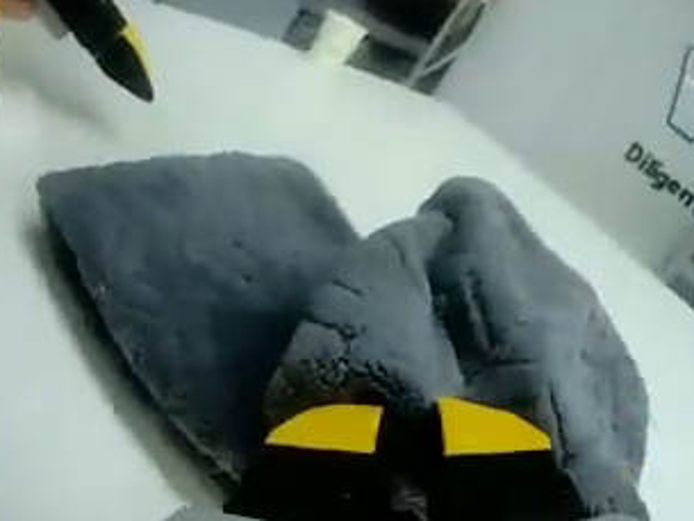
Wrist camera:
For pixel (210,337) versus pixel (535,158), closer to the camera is pixel (210,337).
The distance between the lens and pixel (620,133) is 2.21 metres.
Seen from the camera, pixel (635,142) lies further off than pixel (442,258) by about 1.98 metres.
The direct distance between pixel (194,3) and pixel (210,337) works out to 2.72 metres.
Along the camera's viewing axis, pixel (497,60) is 2.49 metres out.
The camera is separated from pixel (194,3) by 2.32 metres.
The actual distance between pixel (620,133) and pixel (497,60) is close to 0.82 metres.
